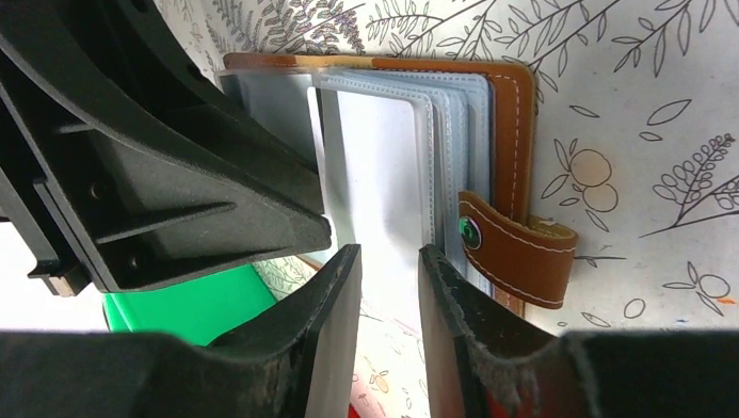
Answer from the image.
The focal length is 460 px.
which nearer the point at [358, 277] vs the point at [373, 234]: point at [358, 277]
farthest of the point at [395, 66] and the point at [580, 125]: point at [395, 66]
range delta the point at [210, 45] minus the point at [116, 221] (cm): 8.1
